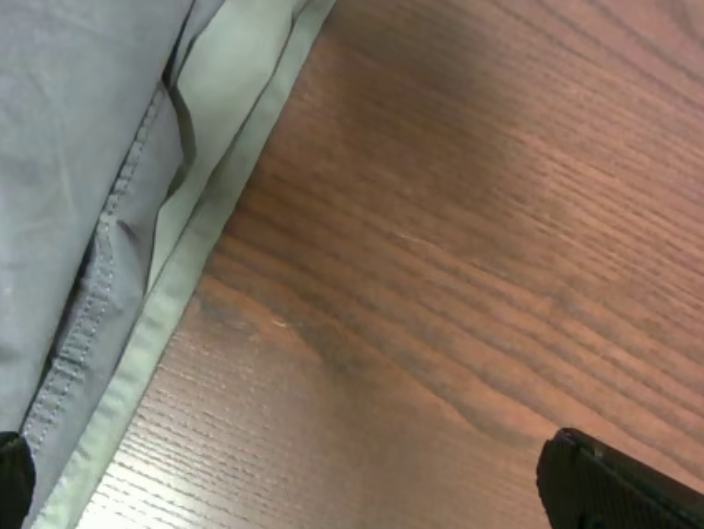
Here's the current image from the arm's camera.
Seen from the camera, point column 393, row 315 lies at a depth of 25.0cm.
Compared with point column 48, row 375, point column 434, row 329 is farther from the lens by 5.4cm.
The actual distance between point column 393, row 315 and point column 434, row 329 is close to 2.0cm.
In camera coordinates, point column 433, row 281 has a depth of 25.6cm.
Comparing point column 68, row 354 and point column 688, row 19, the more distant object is point column 688, row 19.
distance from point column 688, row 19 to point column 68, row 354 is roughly 34.4cm
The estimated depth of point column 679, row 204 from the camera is 28.8cm.
